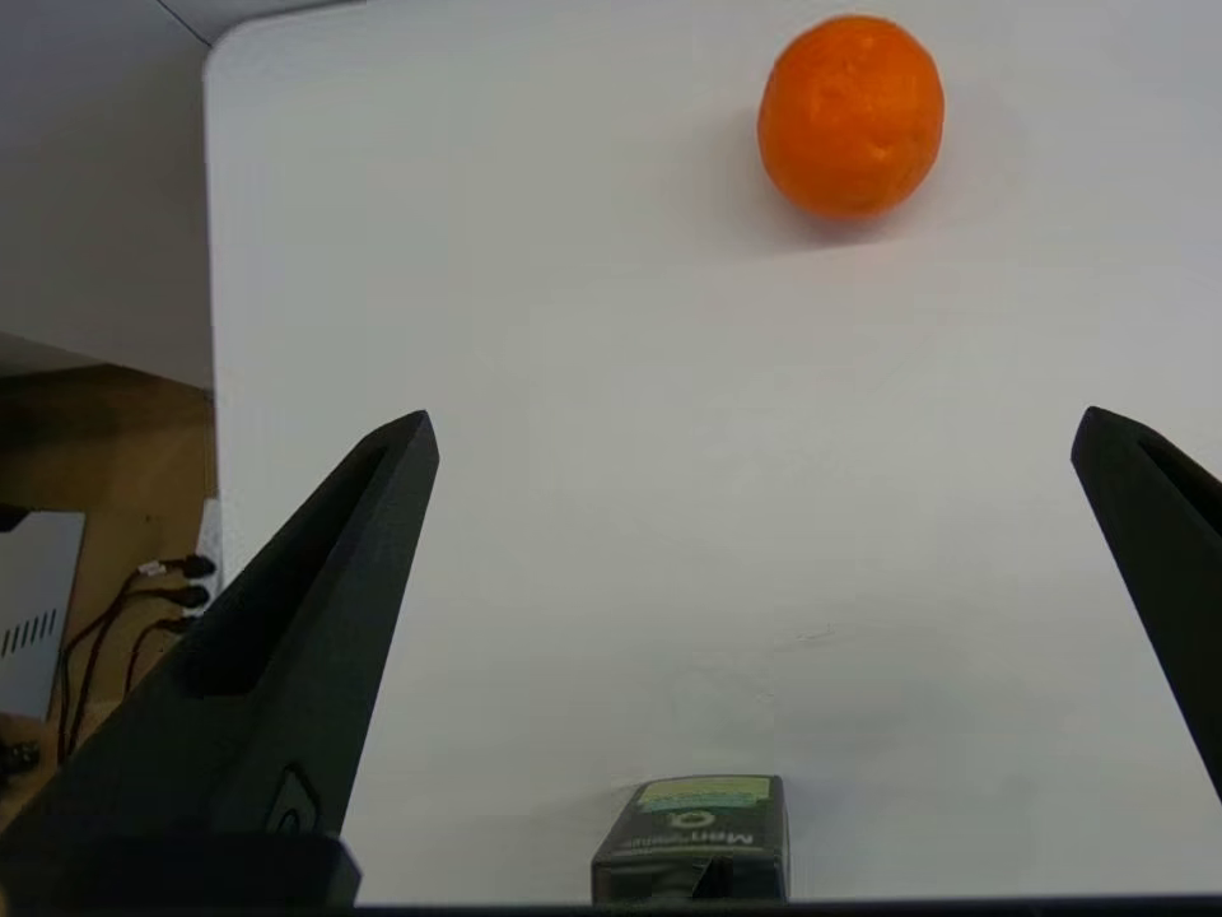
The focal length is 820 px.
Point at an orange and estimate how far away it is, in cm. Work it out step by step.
Pixel: (853, 106)
Opposite edges: (759, 117), (943, 117)
Apparent size = 943 - 759 = 184 px
Physical size ≈ 7.2 cm
Distance from the camera = focal length × physical size / apparent size = 820 × 7.2 / 184 = 32.1 cm
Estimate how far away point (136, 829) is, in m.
0.060
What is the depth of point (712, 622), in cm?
36.4
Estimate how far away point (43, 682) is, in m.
1.201
